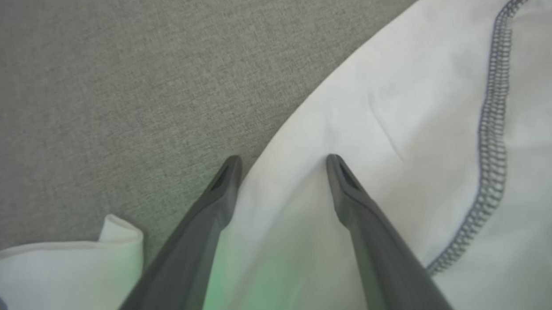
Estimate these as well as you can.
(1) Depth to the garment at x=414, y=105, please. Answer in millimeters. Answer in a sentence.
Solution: Measured from the camera, the garment at x=414, y=105 is 103 millimeters away.
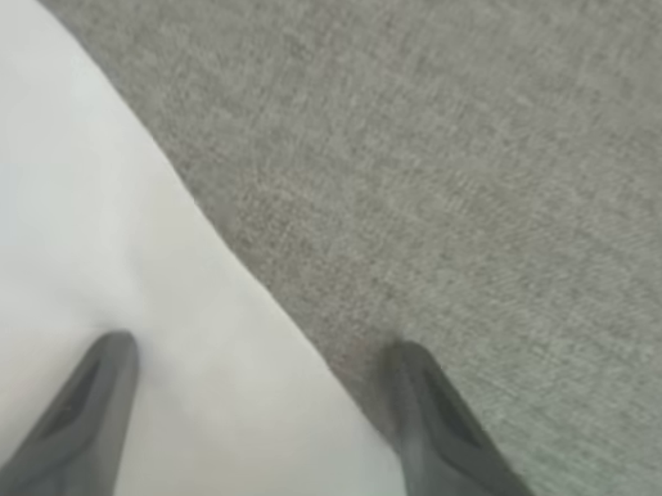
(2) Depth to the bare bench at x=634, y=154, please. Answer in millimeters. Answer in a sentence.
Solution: Measured from the camera, the bare bench at x=634, y=154 is 112 millimeters away.
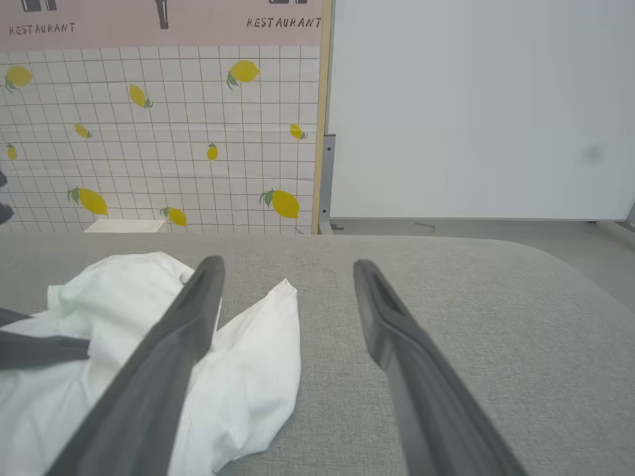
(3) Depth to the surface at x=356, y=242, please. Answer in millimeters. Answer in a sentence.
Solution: Measured from the camera, the surface at x=356, y=242 is 453 millimeters away.
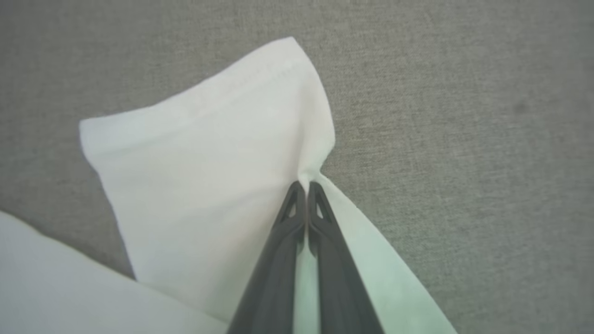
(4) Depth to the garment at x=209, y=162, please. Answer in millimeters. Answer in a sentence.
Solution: Measured from the camera, the garment at x=209, y=162 is 100 millimeters away.
